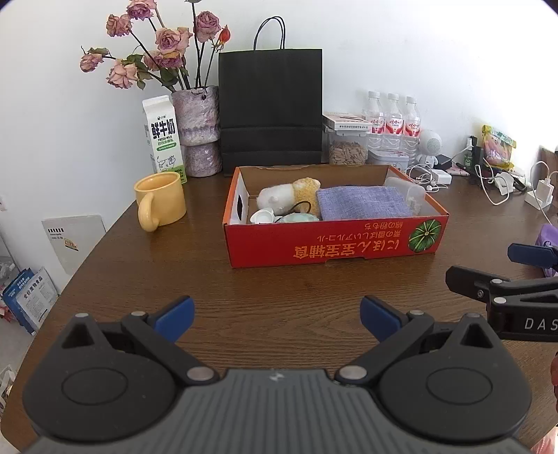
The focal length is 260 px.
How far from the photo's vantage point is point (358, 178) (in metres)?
0.531

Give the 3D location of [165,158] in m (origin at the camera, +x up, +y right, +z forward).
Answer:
(0.184, -0.277, 0.583)

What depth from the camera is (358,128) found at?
562mm

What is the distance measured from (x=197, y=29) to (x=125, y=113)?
16.01 inches

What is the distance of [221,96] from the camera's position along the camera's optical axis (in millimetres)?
565

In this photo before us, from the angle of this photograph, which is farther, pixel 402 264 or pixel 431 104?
pixel 431 104

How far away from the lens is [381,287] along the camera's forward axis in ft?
1.034

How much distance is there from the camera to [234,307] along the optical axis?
29.9cm

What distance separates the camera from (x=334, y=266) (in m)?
0.355

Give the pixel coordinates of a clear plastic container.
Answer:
[408, 195]

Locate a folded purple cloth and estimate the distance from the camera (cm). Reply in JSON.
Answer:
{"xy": [363, 206], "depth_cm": 38.1}

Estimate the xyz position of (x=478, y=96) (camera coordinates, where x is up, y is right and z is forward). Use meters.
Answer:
(0.477, 0.701, 0.606)

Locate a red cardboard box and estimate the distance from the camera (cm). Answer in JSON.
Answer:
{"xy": [331, 244], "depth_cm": 34.2}

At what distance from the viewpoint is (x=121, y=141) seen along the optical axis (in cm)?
71.1

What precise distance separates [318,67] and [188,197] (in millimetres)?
434

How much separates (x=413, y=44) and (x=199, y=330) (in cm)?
88.5

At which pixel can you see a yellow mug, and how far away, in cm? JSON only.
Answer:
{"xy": [160, 200], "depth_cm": 43.5}

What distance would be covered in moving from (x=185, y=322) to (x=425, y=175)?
28.59 inches

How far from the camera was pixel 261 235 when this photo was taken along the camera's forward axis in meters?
0.326

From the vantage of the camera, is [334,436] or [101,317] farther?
[101,317]

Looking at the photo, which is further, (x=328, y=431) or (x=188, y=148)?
(x=188, y=148)
